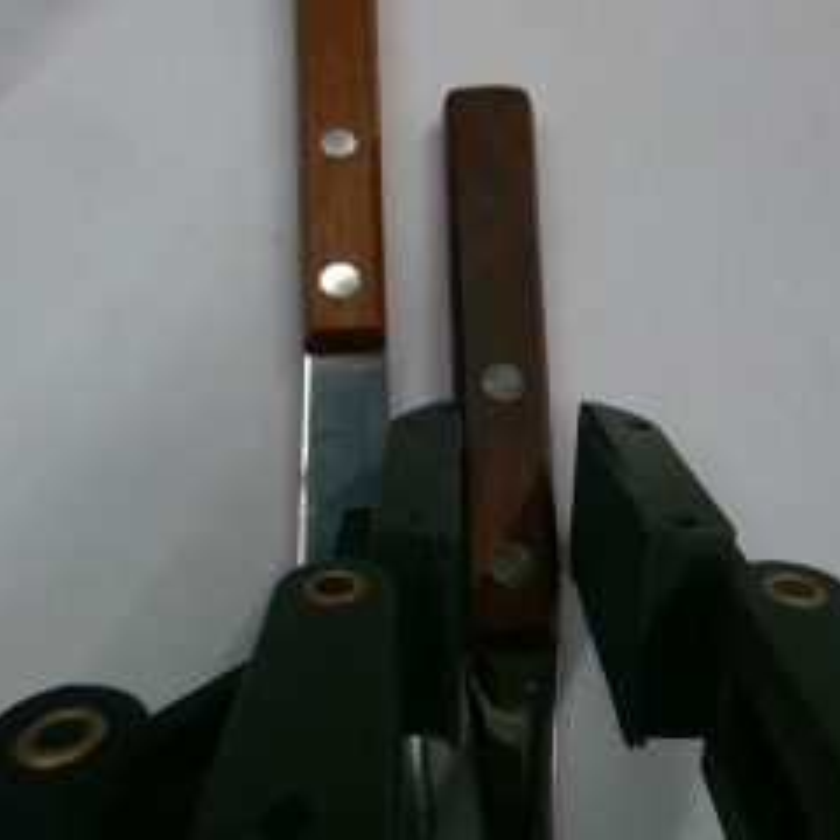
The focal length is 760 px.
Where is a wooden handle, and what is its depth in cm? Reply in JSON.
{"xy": [334, 57], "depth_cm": 13.6}
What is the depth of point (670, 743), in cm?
9.9
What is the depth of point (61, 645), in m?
0.103
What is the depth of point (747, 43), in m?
0.154
